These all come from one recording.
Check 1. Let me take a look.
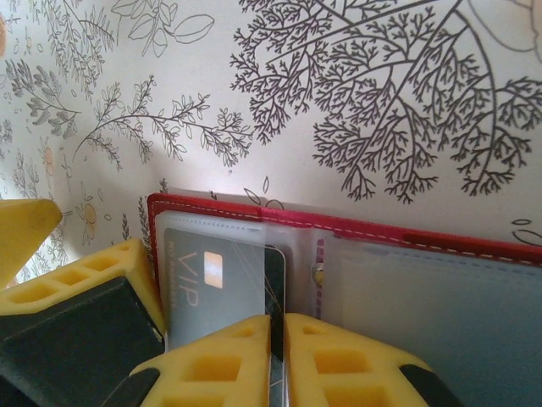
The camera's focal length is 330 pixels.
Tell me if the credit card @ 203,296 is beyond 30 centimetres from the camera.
no
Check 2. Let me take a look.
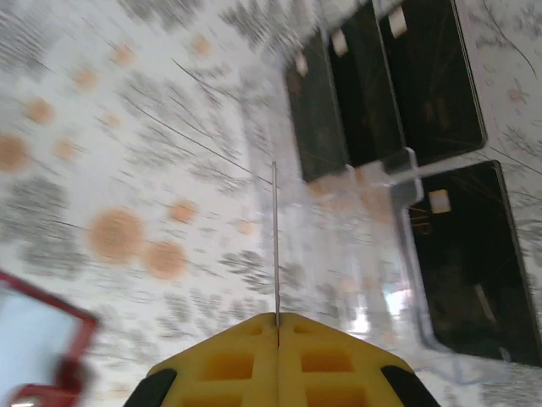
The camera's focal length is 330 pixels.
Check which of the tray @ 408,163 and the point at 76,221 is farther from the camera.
the point at 76,221
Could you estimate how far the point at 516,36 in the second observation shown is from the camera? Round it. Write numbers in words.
twenty-seven centimetres
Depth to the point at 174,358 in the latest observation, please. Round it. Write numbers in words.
seven centimetres
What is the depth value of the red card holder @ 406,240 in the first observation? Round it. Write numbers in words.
eight centimetres
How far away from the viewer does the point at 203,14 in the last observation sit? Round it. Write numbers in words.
twenty-seven centimetres
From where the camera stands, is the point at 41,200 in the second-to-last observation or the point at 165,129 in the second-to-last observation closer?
the point at 165,129 in the second-to-last observation
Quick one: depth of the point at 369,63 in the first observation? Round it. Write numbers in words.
eight centimetres
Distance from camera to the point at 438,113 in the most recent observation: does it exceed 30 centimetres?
no
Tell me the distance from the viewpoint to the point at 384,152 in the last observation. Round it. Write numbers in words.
seventeen centimetres
